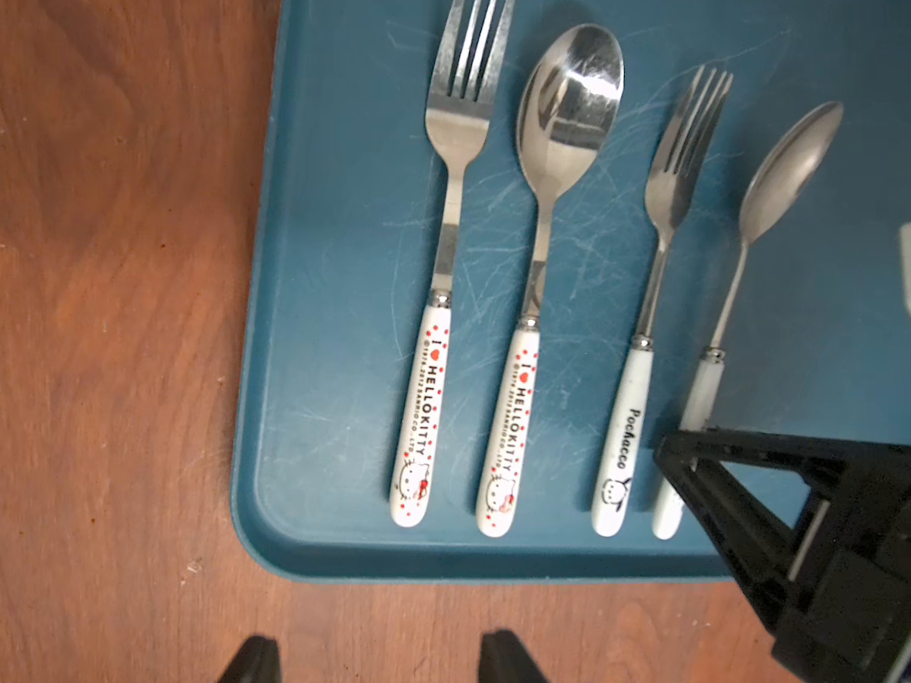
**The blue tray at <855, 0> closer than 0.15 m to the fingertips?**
no

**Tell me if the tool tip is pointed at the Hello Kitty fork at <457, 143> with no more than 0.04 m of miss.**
no

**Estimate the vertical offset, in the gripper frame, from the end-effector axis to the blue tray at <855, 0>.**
In the gripper frame, the vertical correction needed to align with the blue tray at <855, 0> is 0.111 m up.

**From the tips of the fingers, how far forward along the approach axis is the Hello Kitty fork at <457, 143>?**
Around 0.125 m to go.

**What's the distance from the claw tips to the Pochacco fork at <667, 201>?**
I'd put it at 0.187 m.

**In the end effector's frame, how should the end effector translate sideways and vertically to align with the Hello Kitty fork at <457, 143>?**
The gripper should go 0.023 m right and 0.066 m up.

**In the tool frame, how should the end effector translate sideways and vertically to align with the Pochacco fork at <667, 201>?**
The in-plane displacement from the gripper axis to the Pochacco fork at <667, 201> amounts to 0.111 m right and 0.043 m up.

